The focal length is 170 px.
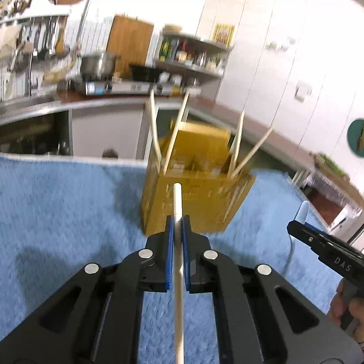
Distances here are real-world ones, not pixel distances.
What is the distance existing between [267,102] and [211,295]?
1.670 meters

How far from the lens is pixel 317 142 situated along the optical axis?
1.171m

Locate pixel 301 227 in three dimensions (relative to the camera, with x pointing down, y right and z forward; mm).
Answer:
(54, 142, 165)

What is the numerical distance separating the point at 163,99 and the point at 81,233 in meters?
1.130

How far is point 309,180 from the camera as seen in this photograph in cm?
92.3

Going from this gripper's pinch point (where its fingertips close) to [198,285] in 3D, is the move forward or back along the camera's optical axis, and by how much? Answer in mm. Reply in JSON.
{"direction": "back", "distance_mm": 67}

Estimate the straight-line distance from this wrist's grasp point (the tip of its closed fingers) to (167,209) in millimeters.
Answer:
104

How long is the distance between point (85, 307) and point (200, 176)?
7.35 inches

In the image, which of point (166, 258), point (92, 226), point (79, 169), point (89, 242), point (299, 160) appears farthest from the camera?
point (299, 160)

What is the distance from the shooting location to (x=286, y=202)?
0.472 meters

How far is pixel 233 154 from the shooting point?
0.280m

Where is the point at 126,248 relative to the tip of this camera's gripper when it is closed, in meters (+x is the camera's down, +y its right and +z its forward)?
(0.067, -0.079, 0.106)

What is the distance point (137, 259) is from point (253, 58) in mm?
1873

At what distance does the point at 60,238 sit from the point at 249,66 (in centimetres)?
187.5

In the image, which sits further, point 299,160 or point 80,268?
point 299,160

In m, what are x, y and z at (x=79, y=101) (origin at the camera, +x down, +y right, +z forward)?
(-0.425, -0.540, 0.726)

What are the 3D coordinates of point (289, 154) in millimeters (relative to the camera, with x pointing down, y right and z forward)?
(-166, 672, 919)

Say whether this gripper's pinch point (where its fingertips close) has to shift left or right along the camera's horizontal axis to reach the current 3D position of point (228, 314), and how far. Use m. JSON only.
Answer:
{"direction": "right", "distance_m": 0.019}

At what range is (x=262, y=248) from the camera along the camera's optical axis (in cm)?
30.5

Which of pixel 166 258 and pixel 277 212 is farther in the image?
pixel 277 212

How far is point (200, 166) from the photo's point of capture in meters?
0.297

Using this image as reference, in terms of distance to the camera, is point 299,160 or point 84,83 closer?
point 84,83

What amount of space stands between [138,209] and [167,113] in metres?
1.120

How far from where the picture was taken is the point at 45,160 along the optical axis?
0.321m

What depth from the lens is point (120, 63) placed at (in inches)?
46.25

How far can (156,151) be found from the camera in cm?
22.9

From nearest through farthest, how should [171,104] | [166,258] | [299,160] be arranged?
[166,258] → [299,160] → [171,104]
